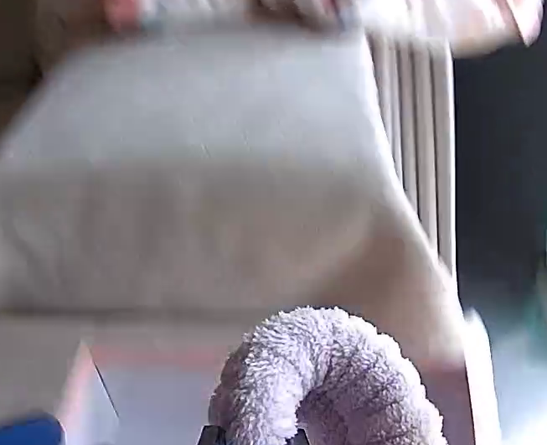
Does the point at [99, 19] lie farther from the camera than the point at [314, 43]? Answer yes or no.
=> yes
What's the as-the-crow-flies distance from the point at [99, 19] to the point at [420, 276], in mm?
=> around 363 mm
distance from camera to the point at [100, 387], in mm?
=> around 316 mm
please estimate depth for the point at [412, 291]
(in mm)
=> around 340 mm
